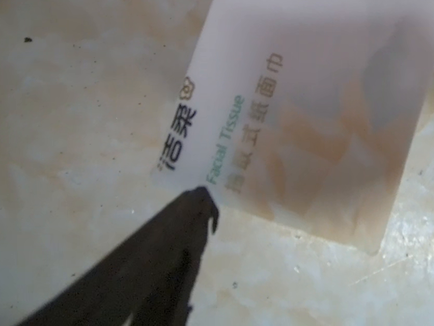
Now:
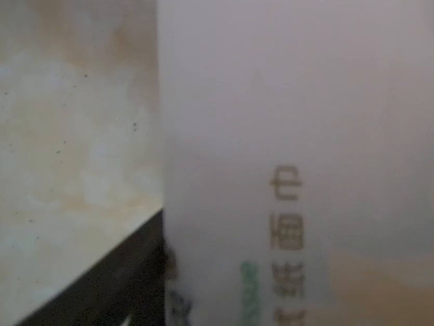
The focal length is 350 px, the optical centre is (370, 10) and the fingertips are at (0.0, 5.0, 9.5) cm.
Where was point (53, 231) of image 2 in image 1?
[131, 165]
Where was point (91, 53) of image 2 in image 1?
[168, 29]
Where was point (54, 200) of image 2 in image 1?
[133, 141]
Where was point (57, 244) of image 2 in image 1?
[134, 175]
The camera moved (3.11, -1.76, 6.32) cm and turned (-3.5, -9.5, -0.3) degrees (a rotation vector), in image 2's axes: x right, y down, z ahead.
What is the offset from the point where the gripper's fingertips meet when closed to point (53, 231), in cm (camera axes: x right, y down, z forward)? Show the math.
Match in image 1: (131, 165)
Lens distortion: small
Without the rotation = (131, 165) rotated by (3.5, 9.5, 0.3) degrees = (212, 127)
Shift in x = 212 - 53 = 159 px
Pixels from centre = 212 - 370 = -158 px
Depth = (focal length × move right - pixels from centre × move ahead) / shift = (350 × 3.11 - (-158) × 6.32) / 159 = (1088.5 - (-998.56)) / 159 = 2087.06 / 159 = 13.1 cm
Right of the camera ≈ -11.9 cm
Down from the camera ≈ 7.8 cm
From the fingertips = (right, down, depth) - fingertips = (-11.9, 7.8, 13.1) - (0.0, 5.0, 9.5) = (-11.9, 2.8, 3.6) cm
Would the fingertips close on that exact spot? no
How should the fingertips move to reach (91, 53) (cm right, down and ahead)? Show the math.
Match in image 1: (168, 29)
Lens distortion: small
Without the rotation = (168, 29) rotated by (3.5, 9.5, 0.3) degrees = (239, 6)
Shift in x = 239 - 91 = 148 px
Pixels from centre = 239 - 370 = -131 px
Depth = (focal length × move right - pixels from centre × move ahead) / shift = (350 × 3.11 - (-131) × 6.32) / 148 = (1088.5 - (-827.92)) / 148 = 1916.42 / 148 = 12.9 cm
Right of the camera = (x - centre x) × depth / focal length = (91 - 370) × 12.9 / 350 = -10.3 cm
Down from the camera = (y - centre y) × depth / focal length = (53 - 10) × 12.9 / 350 = 1.6 cm
From the fingertips = (right, down, depth) - fingertips = (-10.3, 1.6, 12.9) - (0.0, 5.0, 9.5) = (-10.3, -3.4, 3.4) cm
Would the fingertips close on that exact spot? no
